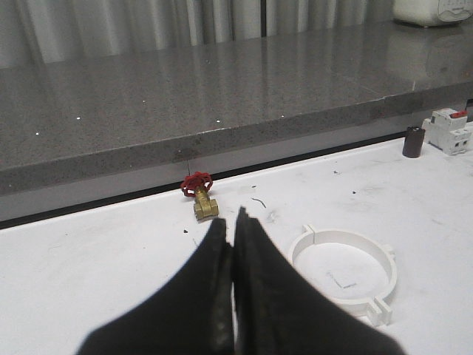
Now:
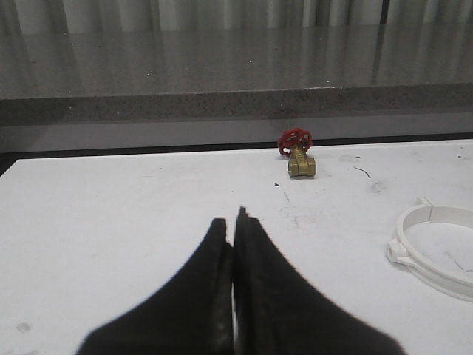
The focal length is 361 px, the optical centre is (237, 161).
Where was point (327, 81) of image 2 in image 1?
[218, 121]
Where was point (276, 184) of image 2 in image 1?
[185, 231]
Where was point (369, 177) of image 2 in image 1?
[264, 206]
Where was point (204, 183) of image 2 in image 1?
[115, 244]
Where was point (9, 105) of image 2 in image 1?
out of view
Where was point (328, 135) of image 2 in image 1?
[226, 168]
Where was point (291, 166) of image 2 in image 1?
[196, 211]
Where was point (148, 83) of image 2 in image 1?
[39, 147]
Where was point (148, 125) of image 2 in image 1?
[46, 190]
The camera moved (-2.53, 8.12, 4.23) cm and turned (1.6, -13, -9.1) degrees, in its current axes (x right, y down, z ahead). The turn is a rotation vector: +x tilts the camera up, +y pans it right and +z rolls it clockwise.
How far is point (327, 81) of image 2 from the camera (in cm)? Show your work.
Match in image 1: (218, 121)
Lens distortion: small
Without the rotation = (218, 121) rotated by (-1.6, 13, 9.1) degrees = (306, 135)
Disparity in y = 135 − 81 = 54 px
Pixels from centre = 135 − 161 = -26 px
Depth = (focal length × move down − pixels from centre × move ahead) ÷ disparity = (361 × 8.12 − (-26) × 4.23) ÷ 54 = (2931.32 − (-109.98)) ÷ 54 = 3041.3 ÷ 54 = 56.3 cm
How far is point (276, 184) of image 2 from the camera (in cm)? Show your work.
Match in image 1: (185, 231)
Lens distortion: small
Without the rotation = (185, 231) rotated by (-1.6, 13, 9.1) degrees = (256, 238)
Disparity in y = 238 − 184 = 54 px
Pixels from centre = 238 − 161 = 77 px
Depth = (focal length × move down − pixels from centre × move ahead) ÷ disparity = (361 × 8.12 − 77 × 4.23) ÷ 54 = (2931.32 − 325.71) ÷ 54 = 2605.61 ÷ 54 = 48.3 cm
